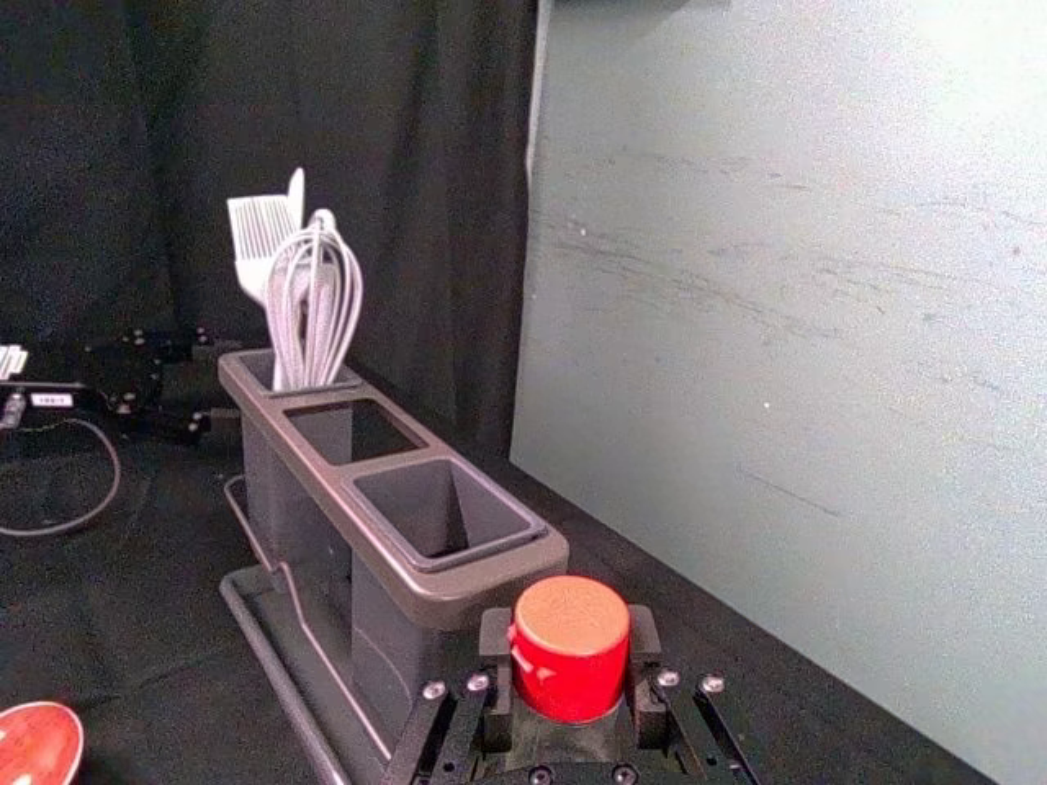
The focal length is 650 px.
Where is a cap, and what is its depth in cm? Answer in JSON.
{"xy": [571, 646], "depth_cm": 13.3}
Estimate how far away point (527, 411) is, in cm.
105.5
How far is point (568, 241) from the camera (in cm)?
92.0
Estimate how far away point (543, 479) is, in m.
1.053
